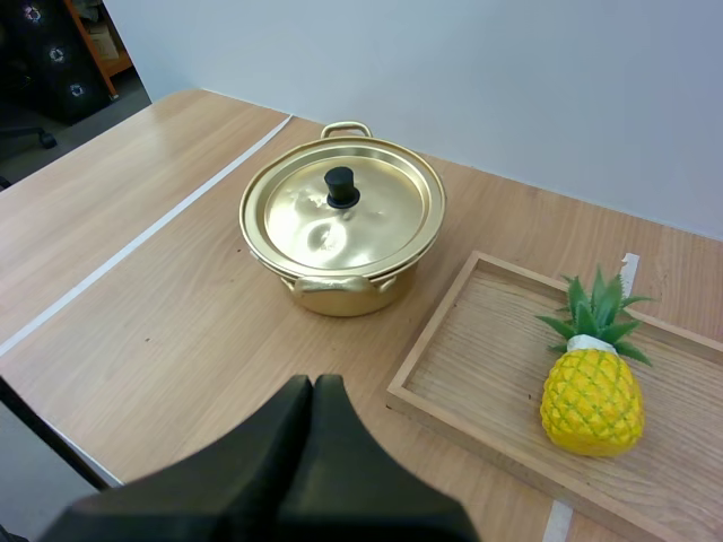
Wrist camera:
the spot at pixel 194,26 observed depth (m) = 0.592
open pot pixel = Not in view.
camera depth of the wooden tray at 475,356 (m) = 0.344
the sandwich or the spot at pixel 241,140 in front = Sandwich not visible.
toy pineapple position in the image = 593,395
